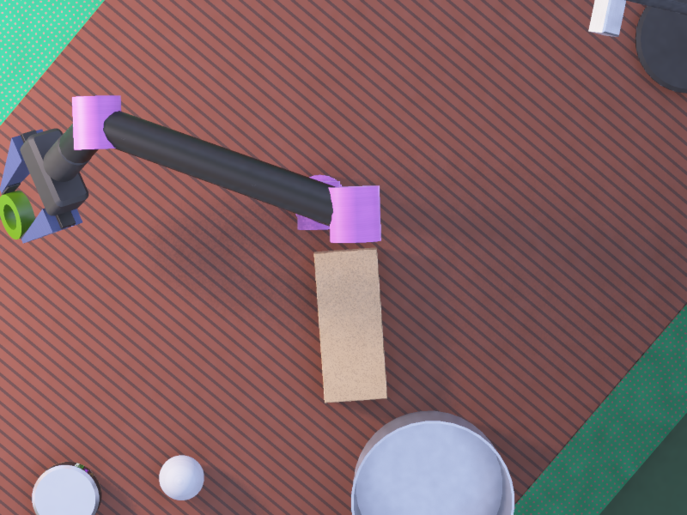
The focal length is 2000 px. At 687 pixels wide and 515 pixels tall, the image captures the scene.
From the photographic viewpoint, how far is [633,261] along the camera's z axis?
2541mm

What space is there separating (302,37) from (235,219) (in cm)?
24.5

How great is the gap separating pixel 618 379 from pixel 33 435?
0.751 m

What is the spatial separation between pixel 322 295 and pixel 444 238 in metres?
0.174

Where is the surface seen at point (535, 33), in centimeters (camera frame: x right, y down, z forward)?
(24.2, -28.2, 252.4)

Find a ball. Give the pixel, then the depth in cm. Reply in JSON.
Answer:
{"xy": [181, 477], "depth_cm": 250.1}

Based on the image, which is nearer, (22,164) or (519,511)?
(22,164)

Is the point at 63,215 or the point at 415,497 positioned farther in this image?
the point at 415,497

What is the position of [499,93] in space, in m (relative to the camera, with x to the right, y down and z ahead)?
(0.197, -0.207, 2.529)

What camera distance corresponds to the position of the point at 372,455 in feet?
8.372

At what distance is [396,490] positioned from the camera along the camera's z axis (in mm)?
2554

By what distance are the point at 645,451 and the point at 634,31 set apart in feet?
2.972

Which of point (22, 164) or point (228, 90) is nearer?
point (22, 164)

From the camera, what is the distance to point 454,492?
255.4cm

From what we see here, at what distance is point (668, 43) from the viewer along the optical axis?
250.7cm

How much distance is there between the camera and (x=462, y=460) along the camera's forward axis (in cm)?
255.2

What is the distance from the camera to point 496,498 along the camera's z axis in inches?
100.57

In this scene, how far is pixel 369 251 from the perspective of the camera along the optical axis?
2.500 metres
